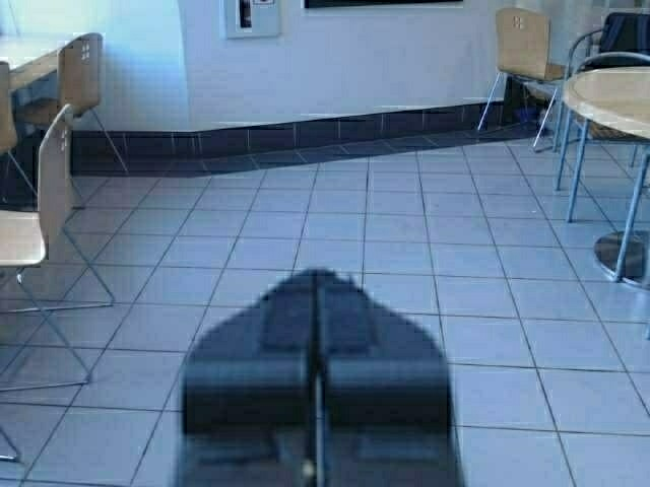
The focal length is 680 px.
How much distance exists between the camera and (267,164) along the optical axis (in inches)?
136.47

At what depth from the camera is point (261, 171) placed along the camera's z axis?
133.16 inches

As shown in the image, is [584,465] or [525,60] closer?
[584,465]

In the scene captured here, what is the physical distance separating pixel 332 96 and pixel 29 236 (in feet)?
6.540

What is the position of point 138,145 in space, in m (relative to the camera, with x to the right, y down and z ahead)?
(-0.956, -0.599, 3.485)

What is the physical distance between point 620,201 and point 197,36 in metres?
2.112

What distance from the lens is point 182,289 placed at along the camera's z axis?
2427 millimetres

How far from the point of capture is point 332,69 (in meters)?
3.494

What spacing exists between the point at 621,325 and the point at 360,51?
1987mm

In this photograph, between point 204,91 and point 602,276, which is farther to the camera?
point 204,91

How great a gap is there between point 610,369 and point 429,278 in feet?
2.343

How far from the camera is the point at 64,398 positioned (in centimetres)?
192.6

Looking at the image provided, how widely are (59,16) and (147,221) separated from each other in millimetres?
1123

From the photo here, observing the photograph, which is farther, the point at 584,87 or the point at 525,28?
the point at 525,28

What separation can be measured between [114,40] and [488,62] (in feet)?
6.404

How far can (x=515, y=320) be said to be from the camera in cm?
222.6

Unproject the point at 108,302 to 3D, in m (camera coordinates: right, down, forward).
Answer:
(-0.753, 0.144, 2.356)

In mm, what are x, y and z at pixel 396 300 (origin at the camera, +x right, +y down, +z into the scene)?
(249, 136, 2346)

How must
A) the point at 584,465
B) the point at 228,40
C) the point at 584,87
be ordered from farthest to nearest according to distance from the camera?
1. the point at 228,40
2. the point at 584,87
3. the point at 584,465

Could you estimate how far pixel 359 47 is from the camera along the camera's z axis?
11.397ft

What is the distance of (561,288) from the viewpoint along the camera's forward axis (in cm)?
239.1

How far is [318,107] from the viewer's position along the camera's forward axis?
356.6 cm

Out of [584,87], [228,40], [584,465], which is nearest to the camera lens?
[584,465]
